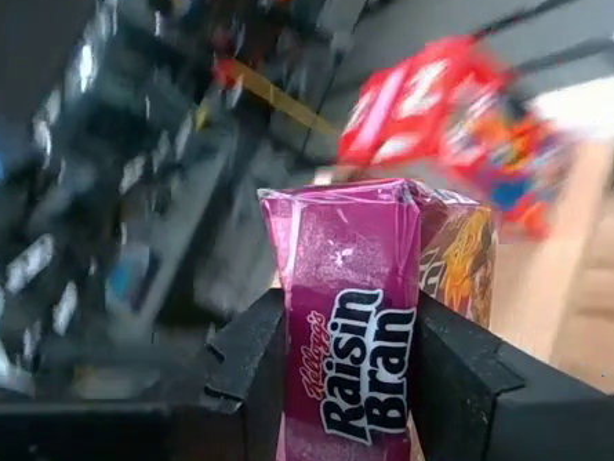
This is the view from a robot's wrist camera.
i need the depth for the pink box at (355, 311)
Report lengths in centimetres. 8.7
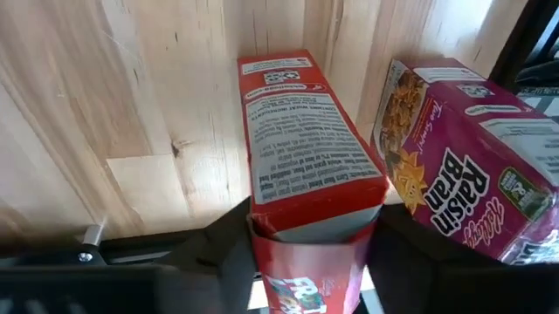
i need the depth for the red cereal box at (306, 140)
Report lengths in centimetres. 8.9
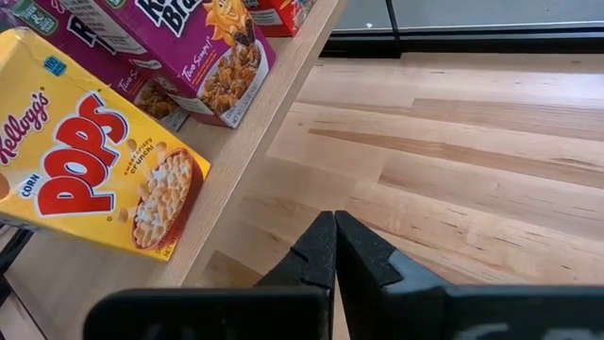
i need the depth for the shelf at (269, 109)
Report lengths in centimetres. 22.5
